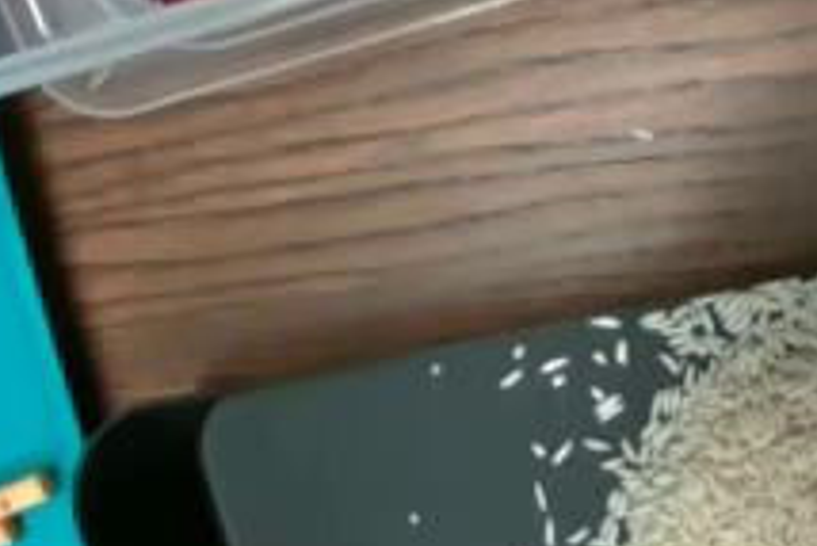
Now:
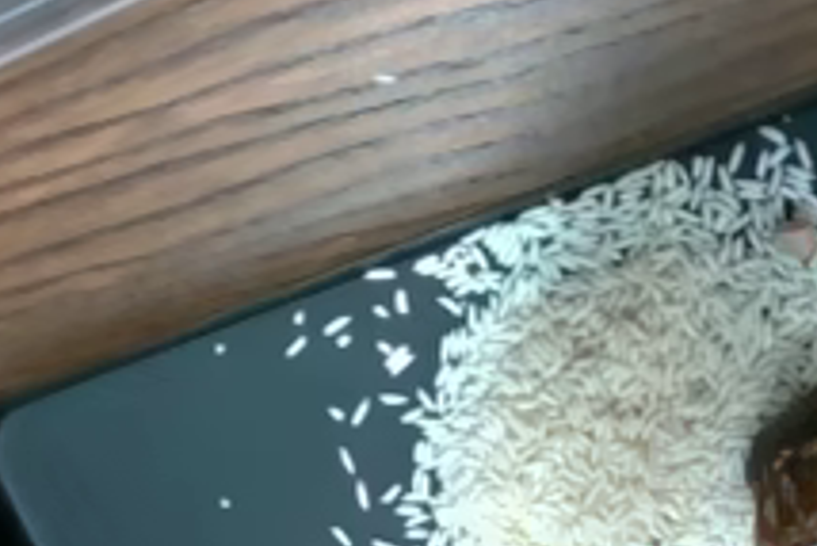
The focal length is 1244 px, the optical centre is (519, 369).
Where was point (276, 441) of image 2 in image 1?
[474, 467]
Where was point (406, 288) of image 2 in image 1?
[629, 339]
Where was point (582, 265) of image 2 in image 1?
[808, 344]
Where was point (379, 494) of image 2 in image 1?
[567, 535]
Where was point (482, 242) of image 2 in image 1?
[712, 306]
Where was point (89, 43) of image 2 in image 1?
[364, 61]
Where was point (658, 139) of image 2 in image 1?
out of view
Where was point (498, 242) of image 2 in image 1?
[728, 309]
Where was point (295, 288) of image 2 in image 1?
[520, 323]
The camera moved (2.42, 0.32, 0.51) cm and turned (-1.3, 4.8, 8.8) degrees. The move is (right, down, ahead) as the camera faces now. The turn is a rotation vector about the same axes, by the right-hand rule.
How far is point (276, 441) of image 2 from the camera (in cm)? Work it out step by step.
In image 1: (474, 467)
Lens distortion: small
Corrected for the turn = (474, 467) rotated by (1.3, -4.8, -8.8) degrees = (383, 453)
Disparity in x = 383 - 276 = 107 px
Pixels from centre = 383 - 519 = -136 px
Depth = (focal length * move right - pixels from centre * move ahead) / disparity = (1244 * 2.42 - (-136) * 0.51) / 107 = (3010.48 - (-69.36)) / 107 = 3079.84 / 107 = 28.8 cm
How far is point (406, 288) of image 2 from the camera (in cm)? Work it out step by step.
In image 1: (629, 339)
Lens distortion: small
Corrected for the turn = (629, 339) rotated by (1.3, -4.8, -8.8) degrees = (517, 303)
Disparity in x = 517 - 406 = 111 px
Pixels from centre = 517 - 519 = -2 px
Depth = (focal length * move right - pixels from centre * move ahead) / disparity = (1244 * 2.42 - (-2) * 0.51) / 111 = (3010.48 - (-1.02)) / 111 = 3011.5 / 111 = 27.1 cm
